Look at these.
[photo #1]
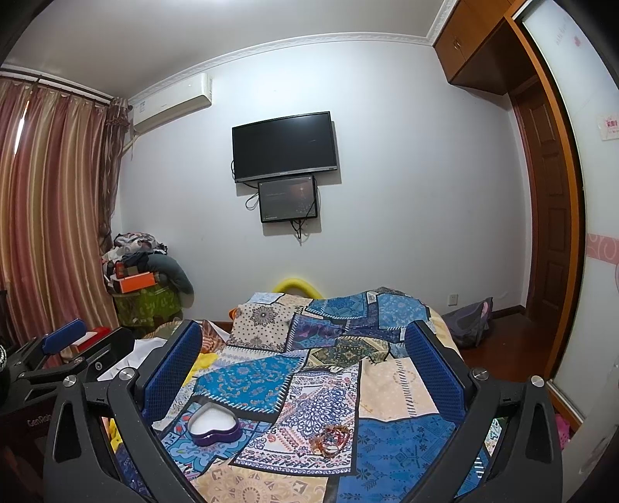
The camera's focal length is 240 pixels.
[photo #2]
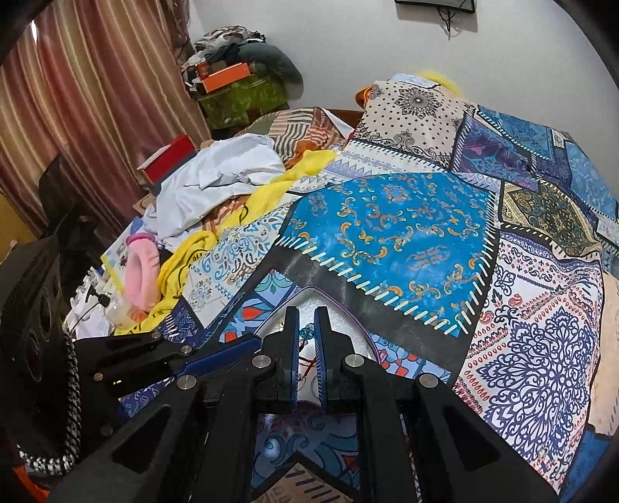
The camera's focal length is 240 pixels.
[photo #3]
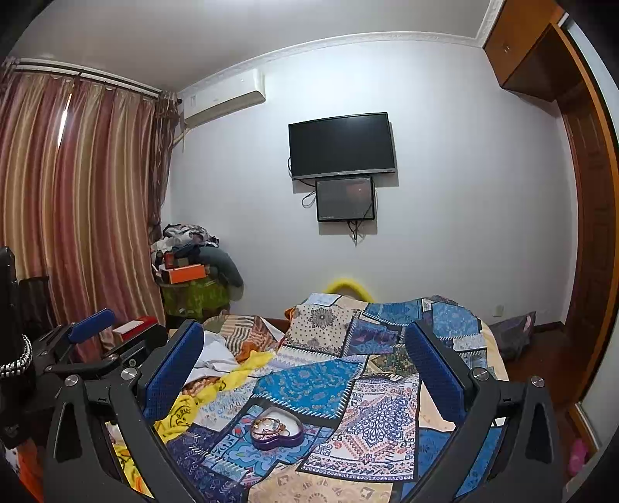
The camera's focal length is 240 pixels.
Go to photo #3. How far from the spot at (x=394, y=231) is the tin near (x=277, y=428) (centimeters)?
146cm
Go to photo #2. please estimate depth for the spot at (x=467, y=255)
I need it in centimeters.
19cm
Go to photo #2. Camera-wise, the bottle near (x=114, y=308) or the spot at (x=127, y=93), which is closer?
the bottle near (x=114, y=308)
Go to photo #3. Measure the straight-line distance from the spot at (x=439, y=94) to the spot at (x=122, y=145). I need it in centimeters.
261cm
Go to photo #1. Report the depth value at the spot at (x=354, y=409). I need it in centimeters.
36cm
